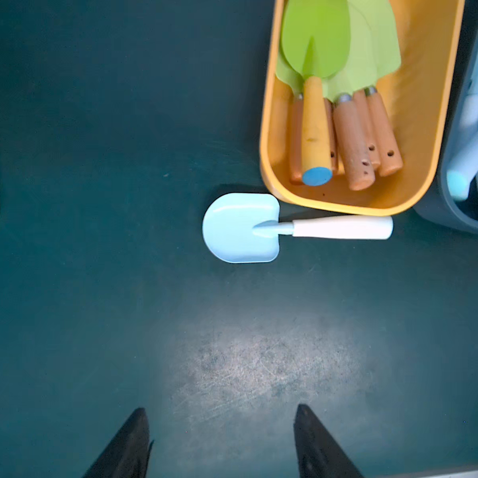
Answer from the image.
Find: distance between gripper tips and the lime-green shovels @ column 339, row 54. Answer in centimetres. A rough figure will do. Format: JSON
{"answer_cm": 31}
